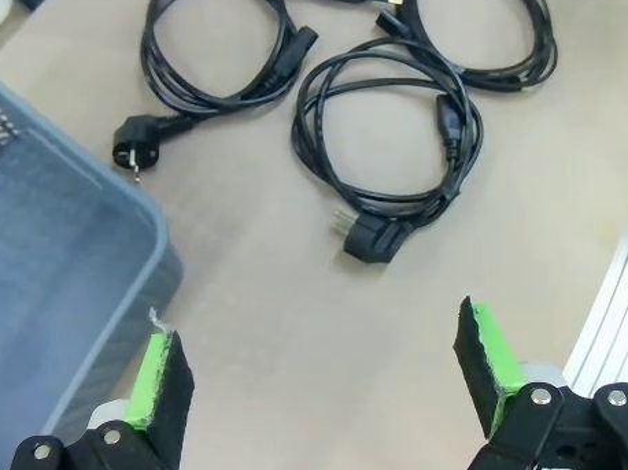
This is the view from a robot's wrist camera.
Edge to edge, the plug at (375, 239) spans 3 centimetres.
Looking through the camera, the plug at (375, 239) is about 36 centimetres away.
